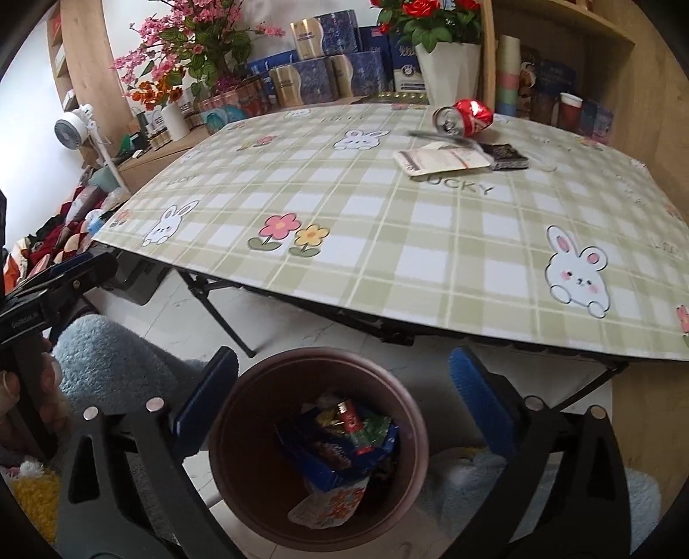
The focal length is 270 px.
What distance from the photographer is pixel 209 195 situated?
13.19 inches

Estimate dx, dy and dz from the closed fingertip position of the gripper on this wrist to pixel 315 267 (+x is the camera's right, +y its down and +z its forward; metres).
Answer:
(-0.024, -0.043, 0.076)

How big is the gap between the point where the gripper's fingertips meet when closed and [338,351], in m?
0.20

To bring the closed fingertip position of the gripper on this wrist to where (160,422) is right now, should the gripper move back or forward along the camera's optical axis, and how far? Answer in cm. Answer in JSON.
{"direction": "back", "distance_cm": 7.2}

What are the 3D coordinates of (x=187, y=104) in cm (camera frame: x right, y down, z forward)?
(-80.8, -88.0, 97.3)

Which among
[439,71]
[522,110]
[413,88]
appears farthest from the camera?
[413,88]

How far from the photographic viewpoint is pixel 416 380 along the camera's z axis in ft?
1.95

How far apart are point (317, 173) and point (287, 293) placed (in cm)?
18.4

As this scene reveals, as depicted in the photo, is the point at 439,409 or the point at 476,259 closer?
the point at 476,259

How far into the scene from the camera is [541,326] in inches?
5.47

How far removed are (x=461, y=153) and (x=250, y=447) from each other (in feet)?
1.58

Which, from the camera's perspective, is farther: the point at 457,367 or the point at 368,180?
the point at 368,180

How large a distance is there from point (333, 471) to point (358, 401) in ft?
0.44

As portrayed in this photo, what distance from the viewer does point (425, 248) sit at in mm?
200

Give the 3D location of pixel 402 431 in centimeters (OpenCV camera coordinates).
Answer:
(7.7, 20.7, 30.4)

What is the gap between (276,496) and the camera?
262 millimetres

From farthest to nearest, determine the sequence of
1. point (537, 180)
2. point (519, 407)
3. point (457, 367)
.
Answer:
point (537, 180) > point (457, 367) > point (519, 407)

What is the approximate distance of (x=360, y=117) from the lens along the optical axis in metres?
0.46

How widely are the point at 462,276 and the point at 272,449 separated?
0.37 m

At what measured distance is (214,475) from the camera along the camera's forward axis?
22.0 centimetres

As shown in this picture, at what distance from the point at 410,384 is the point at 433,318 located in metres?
0.50

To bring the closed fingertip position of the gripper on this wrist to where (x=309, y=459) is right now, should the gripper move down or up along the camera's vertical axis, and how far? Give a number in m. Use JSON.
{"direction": "down", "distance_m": 0.192}

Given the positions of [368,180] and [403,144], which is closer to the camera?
[368,180]

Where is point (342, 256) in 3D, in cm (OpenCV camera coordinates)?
(-0.2, -1.5, 20.8)

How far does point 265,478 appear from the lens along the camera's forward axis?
0.923ft

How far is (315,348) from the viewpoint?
1.070 feet

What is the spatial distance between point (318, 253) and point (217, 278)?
96mm
